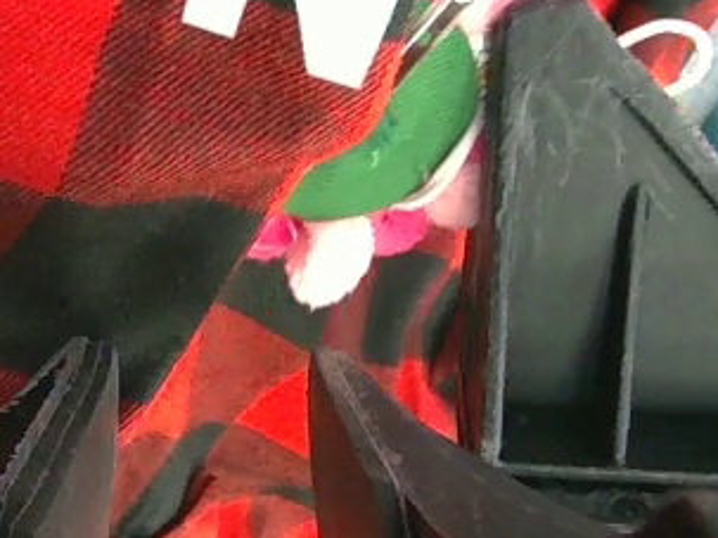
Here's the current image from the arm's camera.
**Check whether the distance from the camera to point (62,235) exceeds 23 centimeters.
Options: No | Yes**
No

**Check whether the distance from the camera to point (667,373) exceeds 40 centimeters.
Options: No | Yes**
No

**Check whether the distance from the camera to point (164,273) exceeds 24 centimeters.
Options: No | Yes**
No

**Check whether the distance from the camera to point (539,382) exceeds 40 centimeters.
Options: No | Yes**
No

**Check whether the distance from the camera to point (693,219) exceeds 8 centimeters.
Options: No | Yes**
Yes

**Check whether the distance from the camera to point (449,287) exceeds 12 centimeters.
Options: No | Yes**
Yes

